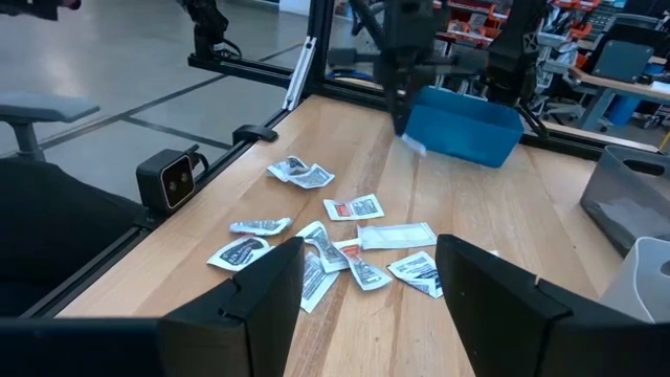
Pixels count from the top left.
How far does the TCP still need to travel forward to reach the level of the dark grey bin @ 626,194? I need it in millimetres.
268 mm.

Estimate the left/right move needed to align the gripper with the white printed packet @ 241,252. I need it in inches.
3.7 in left.

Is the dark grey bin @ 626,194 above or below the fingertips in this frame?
The dark grey bin @ 626,194 appears above the fingertips in the frame.

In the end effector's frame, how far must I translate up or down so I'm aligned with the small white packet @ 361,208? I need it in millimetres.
The TCP, moving up or down in the gripper frame to center on the small white packet @ 361,208, needs to go 101 mm down.

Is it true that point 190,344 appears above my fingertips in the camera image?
No.

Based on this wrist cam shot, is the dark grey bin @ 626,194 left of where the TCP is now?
no

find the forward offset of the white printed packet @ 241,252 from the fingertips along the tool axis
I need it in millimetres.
About 161 mm, forward only.

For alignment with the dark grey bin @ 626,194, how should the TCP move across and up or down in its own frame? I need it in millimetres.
In the gripper frame, pointing the fingers straight at the dark grey bin @ 626,194 calls for a shift of 322 mm right and 88 mm down.

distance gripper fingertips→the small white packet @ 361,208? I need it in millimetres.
About 275 mm from the small white packet @ 361,208.

